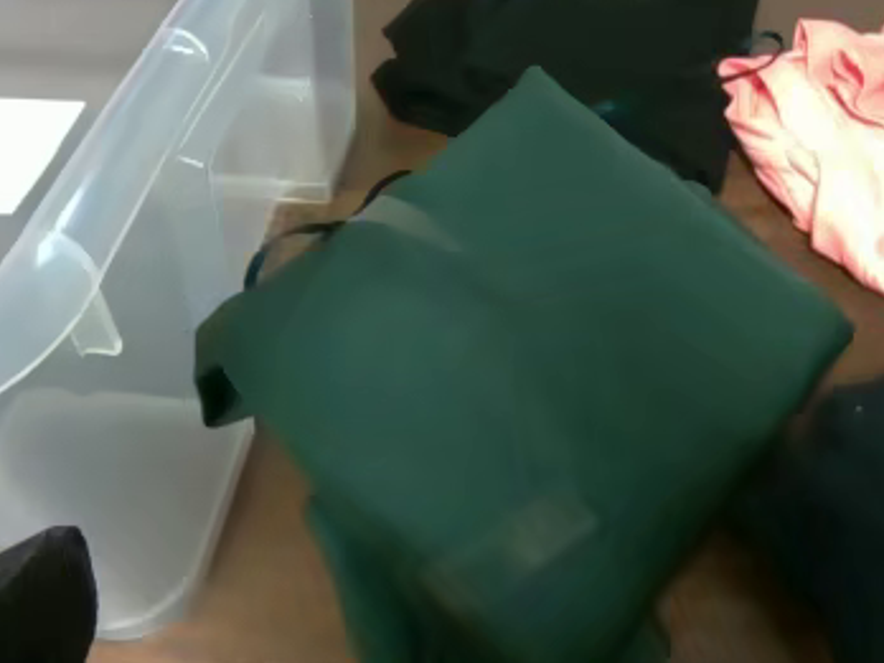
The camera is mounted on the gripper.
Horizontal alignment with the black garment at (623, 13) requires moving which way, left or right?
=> Right
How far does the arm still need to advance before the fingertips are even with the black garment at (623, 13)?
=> 29.4 cm
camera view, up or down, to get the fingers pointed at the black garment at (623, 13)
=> Up
